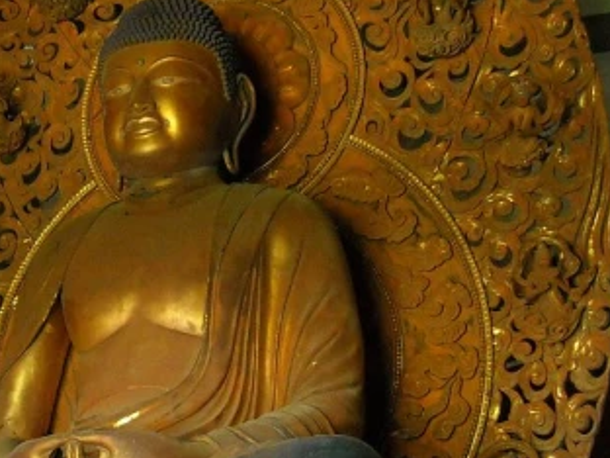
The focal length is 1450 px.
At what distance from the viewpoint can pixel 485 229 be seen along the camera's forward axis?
3437mm

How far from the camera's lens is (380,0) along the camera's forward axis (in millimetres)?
3711

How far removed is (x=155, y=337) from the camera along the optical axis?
3328 mm

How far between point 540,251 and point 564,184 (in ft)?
0.58

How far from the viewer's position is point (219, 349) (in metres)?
3.25

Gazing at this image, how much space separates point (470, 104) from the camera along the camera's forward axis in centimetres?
354

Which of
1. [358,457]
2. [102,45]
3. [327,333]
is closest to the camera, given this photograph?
[358,457]

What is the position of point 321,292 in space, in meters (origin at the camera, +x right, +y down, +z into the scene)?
(0.04, 0.14, 3.27)

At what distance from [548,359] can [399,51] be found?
0.87 m

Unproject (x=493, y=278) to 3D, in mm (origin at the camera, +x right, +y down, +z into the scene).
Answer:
(429, 115, 3383)

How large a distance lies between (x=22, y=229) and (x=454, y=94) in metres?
1.19

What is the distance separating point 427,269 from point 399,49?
57 cm

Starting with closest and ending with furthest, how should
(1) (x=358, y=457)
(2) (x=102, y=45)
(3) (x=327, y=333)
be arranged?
(1) (x=358, y=457) → (3) (x=327, y=333) → (2) (x=102, y=45)

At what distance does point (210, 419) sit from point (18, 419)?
0.53 metres

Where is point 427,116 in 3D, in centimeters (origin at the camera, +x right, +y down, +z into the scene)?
(29, -27, 359)

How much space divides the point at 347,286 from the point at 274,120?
0.68 meters

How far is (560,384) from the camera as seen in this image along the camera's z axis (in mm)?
3244

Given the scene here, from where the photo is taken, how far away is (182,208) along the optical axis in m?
3.52

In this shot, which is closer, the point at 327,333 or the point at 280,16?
the point at 327,333

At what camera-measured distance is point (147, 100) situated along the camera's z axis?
3588mm

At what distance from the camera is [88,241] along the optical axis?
3537 mm

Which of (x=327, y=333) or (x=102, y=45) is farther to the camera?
(x=102, y=45)
